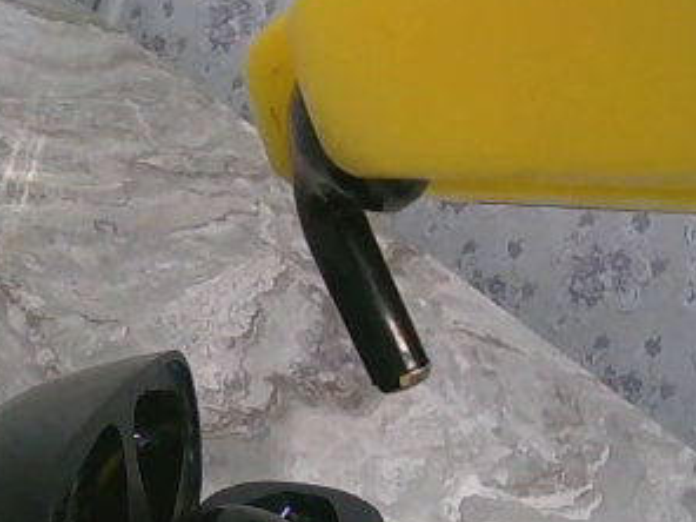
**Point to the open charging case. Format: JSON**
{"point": [52, 511]}

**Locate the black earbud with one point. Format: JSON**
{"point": [365, 288]}

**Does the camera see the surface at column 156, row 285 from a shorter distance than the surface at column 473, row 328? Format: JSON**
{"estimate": true}

